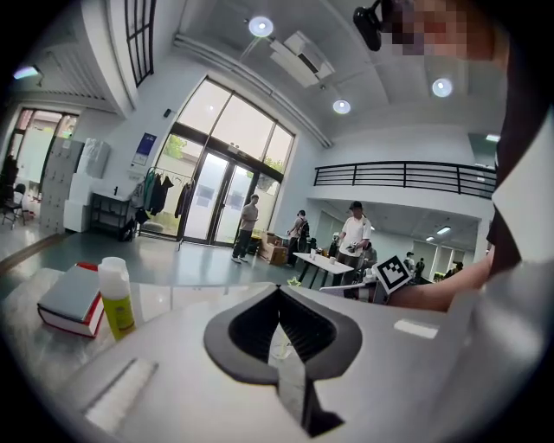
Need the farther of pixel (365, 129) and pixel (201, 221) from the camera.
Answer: Pixel (365, 129)
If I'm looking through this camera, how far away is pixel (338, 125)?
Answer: Approx. 14.0ft
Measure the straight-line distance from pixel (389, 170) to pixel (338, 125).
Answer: Approx. 9.3ft
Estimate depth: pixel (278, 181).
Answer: Approx. 13.6ft
